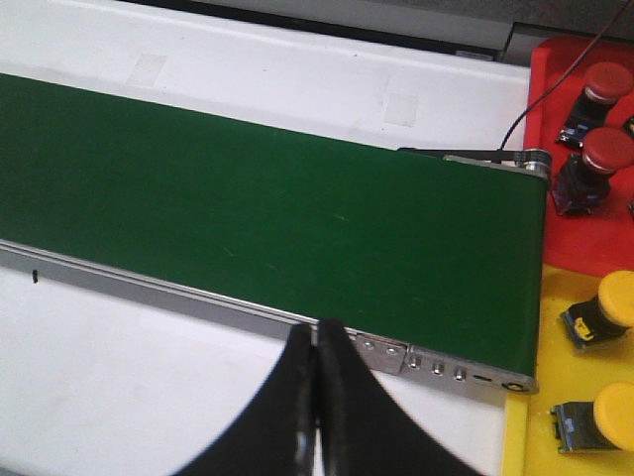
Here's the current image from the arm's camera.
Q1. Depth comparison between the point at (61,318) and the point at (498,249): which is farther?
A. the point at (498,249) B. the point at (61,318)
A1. B. the point at (61,318)

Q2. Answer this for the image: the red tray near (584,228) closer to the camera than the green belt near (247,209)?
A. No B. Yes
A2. A. No

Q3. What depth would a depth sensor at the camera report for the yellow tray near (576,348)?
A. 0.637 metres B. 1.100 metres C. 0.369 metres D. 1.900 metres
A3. C. 0.369 metres

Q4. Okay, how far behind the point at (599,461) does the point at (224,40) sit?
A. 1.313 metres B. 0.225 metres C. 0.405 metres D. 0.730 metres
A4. B. 0.225 metres

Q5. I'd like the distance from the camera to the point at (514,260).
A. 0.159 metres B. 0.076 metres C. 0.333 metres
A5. C. 0.333 metres

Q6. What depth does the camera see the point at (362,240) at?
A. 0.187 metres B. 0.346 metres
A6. B. 0.346 metres

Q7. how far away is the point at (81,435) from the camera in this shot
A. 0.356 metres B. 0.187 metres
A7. A. 0.356 metres

